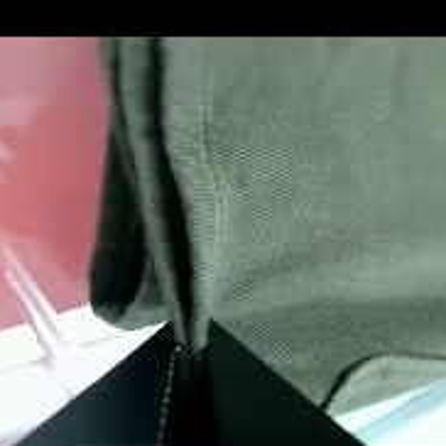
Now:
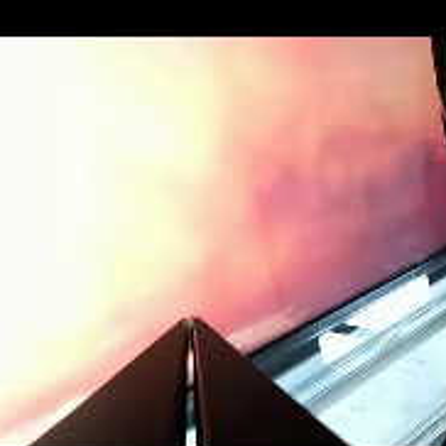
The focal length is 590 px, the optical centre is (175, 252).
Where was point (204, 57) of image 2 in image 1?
out of view
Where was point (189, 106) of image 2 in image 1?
out of view
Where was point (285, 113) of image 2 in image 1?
out of view
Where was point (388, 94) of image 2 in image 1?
out of view
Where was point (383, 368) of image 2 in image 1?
out of view
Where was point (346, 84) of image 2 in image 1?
out of view
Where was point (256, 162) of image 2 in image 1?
out of view
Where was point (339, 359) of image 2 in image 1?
out of view
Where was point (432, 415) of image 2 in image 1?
out of view
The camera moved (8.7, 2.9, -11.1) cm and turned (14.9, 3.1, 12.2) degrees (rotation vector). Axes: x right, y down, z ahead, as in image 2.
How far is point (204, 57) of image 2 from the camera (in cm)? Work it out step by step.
Match in image 1: out of view, so can't triangulate
Depth by eye ≈ 37.7 cm
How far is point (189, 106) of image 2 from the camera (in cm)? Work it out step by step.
Match in image 1: out of view, so can't triangulate
Depth by eye ≈ 37.3 cm
